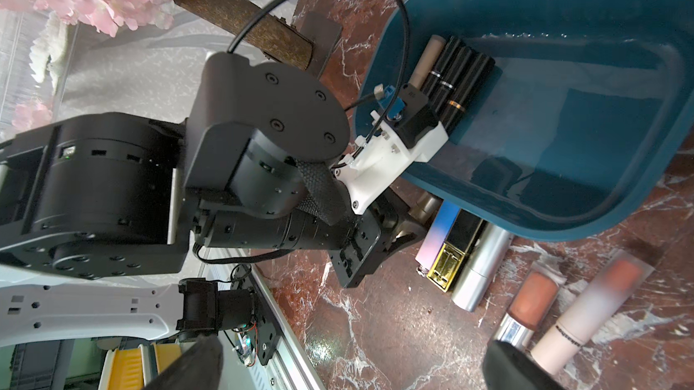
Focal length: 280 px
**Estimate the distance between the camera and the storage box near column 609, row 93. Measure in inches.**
around 8.1 inches

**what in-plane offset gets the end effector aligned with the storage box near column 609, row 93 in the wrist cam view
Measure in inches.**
7.5 inches right and 2.2 inches up

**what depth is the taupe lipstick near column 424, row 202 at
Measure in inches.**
around 11.4 inches

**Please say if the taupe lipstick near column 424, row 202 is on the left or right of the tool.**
right

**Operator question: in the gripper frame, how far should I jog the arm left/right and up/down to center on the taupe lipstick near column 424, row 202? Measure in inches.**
2.9 inches right and 2.0 inches down

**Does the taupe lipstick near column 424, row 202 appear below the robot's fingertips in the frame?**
no

